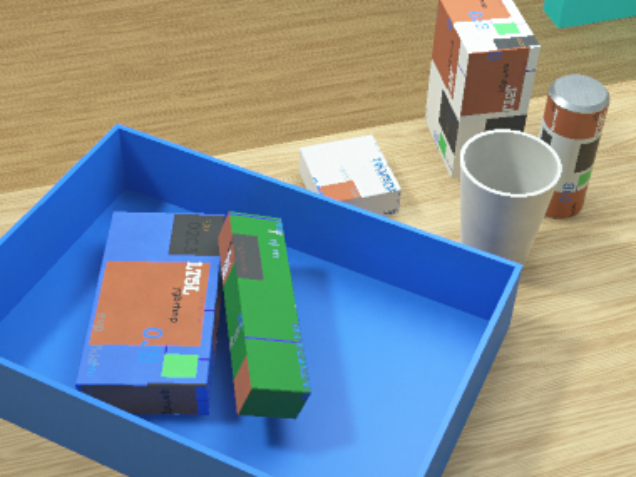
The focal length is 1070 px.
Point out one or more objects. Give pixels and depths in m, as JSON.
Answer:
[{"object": "box", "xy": [477, 71], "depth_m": 0.936}, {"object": "can", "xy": [573, 138], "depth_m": 0.914}]

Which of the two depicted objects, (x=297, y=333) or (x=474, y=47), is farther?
(x=474, y=47)

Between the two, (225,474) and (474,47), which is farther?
(474,47)

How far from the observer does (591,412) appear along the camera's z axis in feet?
2.749

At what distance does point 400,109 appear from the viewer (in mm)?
2581

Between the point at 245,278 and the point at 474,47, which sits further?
the point at 474,47

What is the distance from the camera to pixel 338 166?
988 mm

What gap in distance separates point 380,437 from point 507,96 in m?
0.341

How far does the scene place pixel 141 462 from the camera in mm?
768

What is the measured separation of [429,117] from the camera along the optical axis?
1.071 metres

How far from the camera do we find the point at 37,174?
238.7 cm

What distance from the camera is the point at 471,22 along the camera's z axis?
3.127 feet

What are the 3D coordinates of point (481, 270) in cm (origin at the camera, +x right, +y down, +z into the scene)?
(13.2, 2.5, 86.2)

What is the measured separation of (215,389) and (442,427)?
0.197 meters

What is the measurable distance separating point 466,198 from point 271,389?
9.41 inches

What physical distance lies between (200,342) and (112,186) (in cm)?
21.9

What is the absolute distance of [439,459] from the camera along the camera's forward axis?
2.472 feet

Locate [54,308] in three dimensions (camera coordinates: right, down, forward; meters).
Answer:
(-0.218, 0.057, 0.898)
